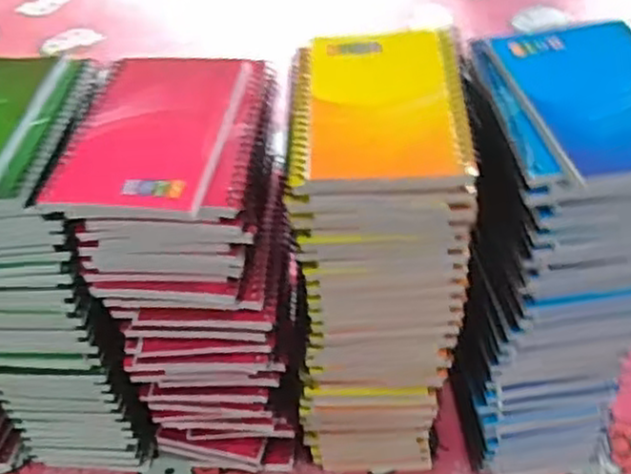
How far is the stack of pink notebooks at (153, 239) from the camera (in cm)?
49.4
